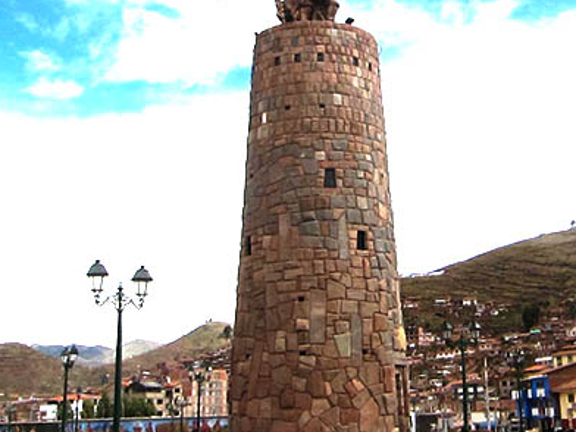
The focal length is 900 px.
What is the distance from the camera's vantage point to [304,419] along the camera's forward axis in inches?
973

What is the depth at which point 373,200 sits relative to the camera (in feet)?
88.1

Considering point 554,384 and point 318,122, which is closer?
point 318,122

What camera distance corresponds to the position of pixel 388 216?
27489 millimetres

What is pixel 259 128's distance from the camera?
2756cm

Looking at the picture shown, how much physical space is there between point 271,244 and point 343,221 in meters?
2.17

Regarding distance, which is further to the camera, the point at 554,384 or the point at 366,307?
the point at 554,384

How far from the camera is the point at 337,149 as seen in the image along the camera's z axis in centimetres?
2656

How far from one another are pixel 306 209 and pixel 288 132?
2429mm

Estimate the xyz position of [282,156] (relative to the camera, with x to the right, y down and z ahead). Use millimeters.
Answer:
(-134, -1751, 26650)

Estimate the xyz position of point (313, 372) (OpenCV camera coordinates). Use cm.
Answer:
(73, 427, 2506)

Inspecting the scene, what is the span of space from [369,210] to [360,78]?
418 cm

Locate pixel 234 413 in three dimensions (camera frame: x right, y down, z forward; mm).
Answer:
(-1468, 5588, 26381)

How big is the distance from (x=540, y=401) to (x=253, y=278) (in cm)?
5340

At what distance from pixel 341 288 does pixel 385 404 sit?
3.48 m

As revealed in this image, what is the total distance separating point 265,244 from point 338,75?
5541 mm

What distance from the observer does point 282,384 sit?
82.6 ft

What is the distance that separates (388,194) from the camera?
27.8 m

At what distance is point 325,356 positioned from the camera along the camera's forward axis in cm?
2515

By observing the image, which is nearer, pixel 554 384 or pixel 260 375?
pixel 260 375

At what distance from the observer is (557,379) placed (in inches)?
2747
